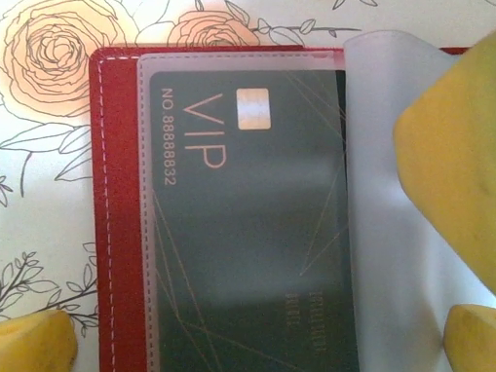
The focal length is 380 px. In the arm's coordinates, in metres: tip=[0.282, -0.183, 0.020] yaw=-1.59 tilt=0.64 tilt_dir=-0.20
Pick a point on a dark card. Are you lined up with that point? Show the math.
Dark card: pixel (248, 273)
Going straight down, the gripper lands at: (259, 324)
Gap right in the image ≈ -0.002 m
Gap up in the image ≈ 0.013 m
Image right, in the arm's axes = (cos(yaw), sin(yaw)) = (cos(-1.59), sin(-1.59)) = (-0.019, -1.000)
Image up, in the arm's axes = (-sin(yaw), cos(yaw)) = (1.000, -0.019)
Move = gap right * image right + gap up * image up = -0.002 * (-0.019, -1.000) + 0.013 * (1.000, -0.019) = (0.013, 0.002) m
New position = tip + move = (0.282, -0.183) + (0.013, 0.002) = (0.295, -0.181) m
Distance to move = sqrt(0.013^2 + 0.002^2) = 0.013 m
Lined up (within 0.02 m)? 0.013 < 0.02, so yes
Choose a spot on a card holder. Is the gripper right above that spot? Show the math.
Card holder: pixel (103, 273)
Going straight down, the gripper lands at: (259, 324)
Gap right in the image ≈ -0.038 m
Gap up in the image ≈ 0.013 m
Image right, in the arm's axes = (cos(yaw), sin(yaw)) = (cos(-1.59), sin(-1.59)) = (-0.019, -1.000)
Image up, in the arm's axes = (-sin(yaw), cos(yaw)) = (1.000, -0.019)
Move = gap right * image right + gap up * image up = -0.038 * (-0.019, -1.000) + 0.013 * (1.000, -0.019) = (0.014, 0.038) m
New position = tip + move = (0.282, -0.183) + (0.014, 0.038) = (0.296, -0.145) m
Distance to move = sqrt(0.014^2 + 0.038^2) = 0.040 m
Lined up (within 0.02 m)? 0.040 >= 0.02, so no
